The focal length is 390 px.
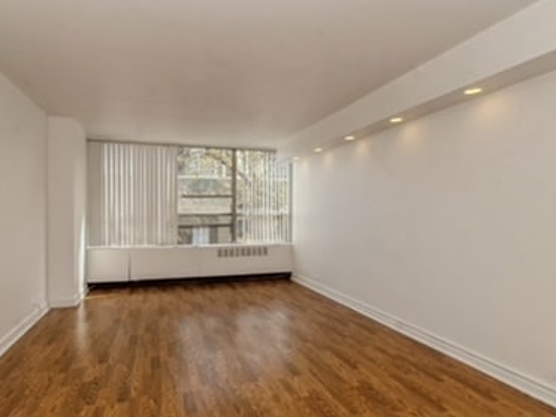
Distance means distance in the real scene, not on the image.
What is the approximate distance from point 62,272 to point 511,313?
5.04 metres

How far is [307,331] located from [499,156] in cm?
255

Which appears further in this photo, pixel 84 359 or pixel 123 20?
pixel 84 359

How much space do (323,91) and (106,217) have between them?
4485 millimetres

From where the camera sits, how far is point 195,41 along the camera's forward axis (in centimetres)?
275

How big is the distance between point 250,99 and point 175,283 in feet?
12.7

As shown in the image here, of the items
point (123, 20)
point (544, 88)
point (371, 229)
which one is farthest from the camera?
point (371, 229)

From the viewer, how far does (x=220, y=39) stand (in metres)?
2.75

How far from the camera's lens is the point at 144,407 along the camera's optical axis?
263cm

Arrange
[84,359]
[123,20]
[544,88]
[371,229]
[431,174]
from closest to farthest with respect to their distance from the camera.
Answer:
[123,20] < [544,88] < [84,359] < [431,174] < [371,229]

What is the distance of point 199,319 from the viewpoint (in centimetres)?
477

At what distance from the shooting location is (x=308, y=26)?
260 cm

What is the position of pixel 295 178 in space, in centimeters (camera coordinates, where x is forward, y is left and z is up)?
(731, -29, 58)

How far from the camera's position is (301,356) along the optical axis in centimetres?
363

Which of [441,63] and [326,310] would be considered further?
[326,310]

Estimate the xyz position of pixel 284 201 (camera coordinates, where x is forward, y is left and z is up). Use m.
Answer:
(7.78, -0.10, 0.17)

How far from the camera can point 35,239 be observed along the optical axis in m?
4.38

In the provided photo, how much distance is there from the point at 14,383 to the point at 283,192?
555cm

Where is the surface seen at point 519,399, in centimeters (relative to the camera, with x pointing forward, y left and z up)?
(293, -166, -132)

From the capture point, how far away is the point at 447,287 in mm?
3808

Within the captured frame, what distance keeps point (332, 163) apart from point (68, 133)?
12.4ft

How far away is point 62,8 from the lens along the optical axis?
7.31ft

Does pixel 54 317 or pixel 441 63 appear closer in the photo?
pixel 441 63
